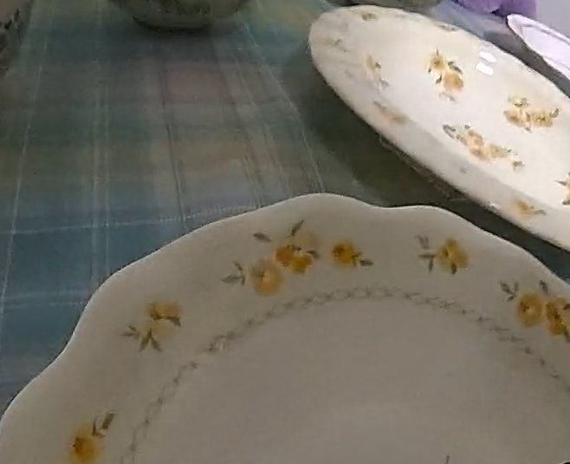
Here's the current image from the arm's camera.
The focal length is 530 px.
What distance separates the spot at pixel (457, 139) from the spot at pixel (189, 432), in inches? No need to be exact. Say it as you would aloud.
Nine inches.
Between the spot at pixel (546, 91) and the spot at pixel (154, 448), how far is it, in inches? No need to be exact. Say it as you would aloud.
Thirteen inches.
Please tell me the depth of the spot at pixel (559, 395) as seen from the camera. Give it in inches. No need to be exact. Say it as you would aloud.
Six inches.
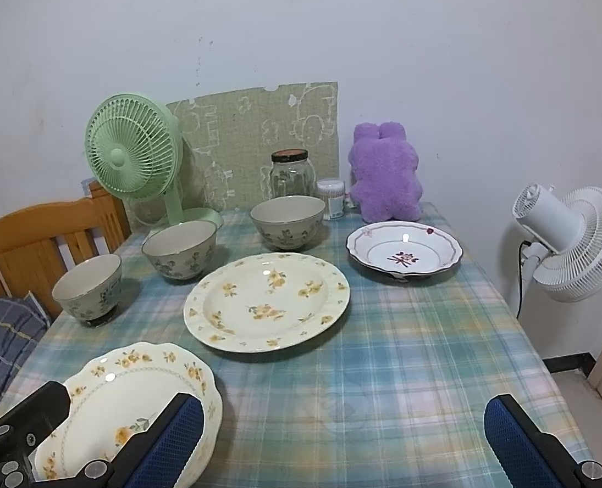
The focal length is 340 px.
What distance separates the spot at pixel (512, 114) from the worktop seen at (401, 364), in inches? No need to be exact. Say it as you would aloud.
Twenty-six inches.
Between the spot at pixel (362, 40) and the spot at pixel (281, 60), how far is it, in inches? No need to be exact. Say it as you would aloud.
Seven inches.
Please tell me the depth of the worktop seen at (401, 364) as seen from the camera. Give it in inches. No need to be exact. Say it as you would aloud.
Thirteen inches.
